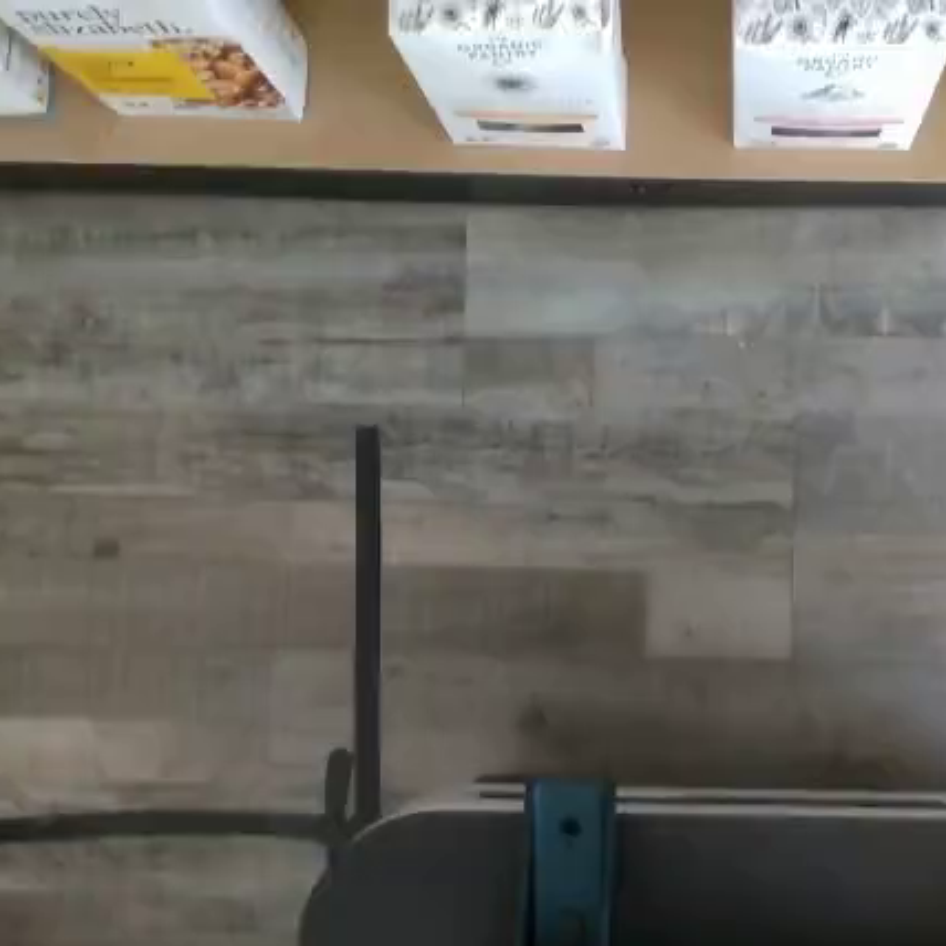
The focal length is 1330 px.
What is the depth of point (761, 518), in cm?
97.0
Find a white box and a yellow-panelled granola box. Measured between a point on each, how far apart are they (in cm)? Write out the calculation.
White box: at (511, 60), depth: about 77.5 cm
Yellow-panelled granola box: at (155, 49), depth: about 81.2 cm
Gap across the image: about 22.0 cm
Depth gap = 81.2 - 77.5 = 3.7 cm
Total distance = sqrt(gap across the image^2 + depth gap^2) = sqrt(22.0^2 + 3.7^2) = 22.3 cm
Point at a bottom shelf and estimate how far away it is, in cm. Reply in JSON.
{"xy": [675, 138], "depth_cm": 91.4}
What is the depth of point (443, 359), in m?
0.990
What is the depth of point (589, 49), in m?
0.759
